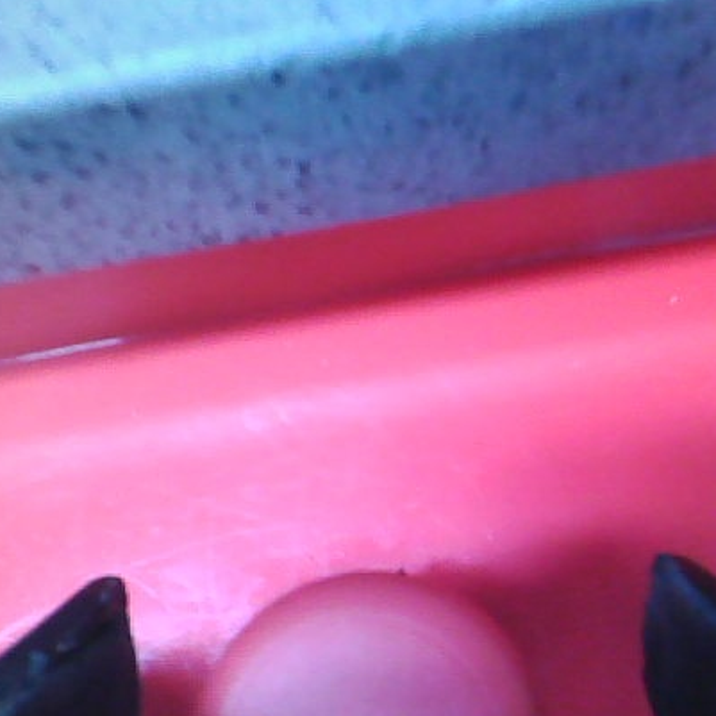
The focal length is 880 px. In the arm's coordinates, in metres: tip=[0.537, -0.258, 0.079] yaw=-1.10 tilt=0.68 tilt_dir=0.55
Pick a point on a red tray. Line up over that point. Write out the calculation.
Red tray: at (231, 425)
Spot straight below the gripper: (404, 637)
Gap right in the picture ≈ -0.037 m
Gap up in the picture ≈ 0.045 m
Picture right, in the arm's axes = (cos(yaw), sin(yaw)) = (cos(-1.10), sin(-1.10)) = (0.454, -0.891)
Picture up, in the arm's axes = (-sin(yaw), cos(yaw)) = (0.891, 0.454)
Move = gap right × picture right + gap up × picture up = -0.037 × (0.454, -0.891) + 0.045 × (0.891, 0.454) = (0.023, 0.053) m
Target = tip + move = (0.537, -0.258) + (0.023, 0.053) = (0.560, -0.205) m
Length of the move = √(0.023² + 0.053²) = 0.058 m
Lined up to begin with (within 0.02 m)? 0.058 ≥ 0.02, so no
